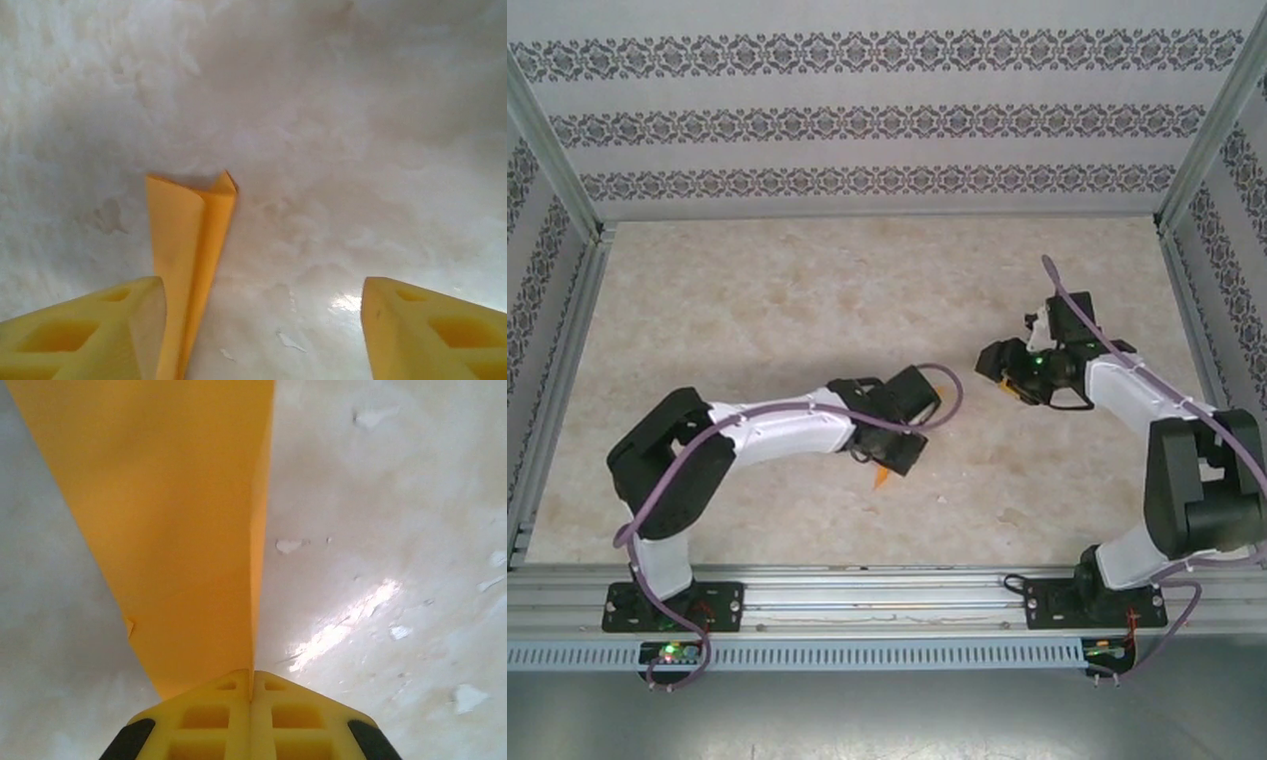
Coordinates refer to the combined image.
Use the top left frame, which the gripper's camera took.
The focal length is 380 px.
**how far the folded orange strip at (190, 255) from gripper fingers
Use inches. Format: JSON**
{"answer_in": 5.3}

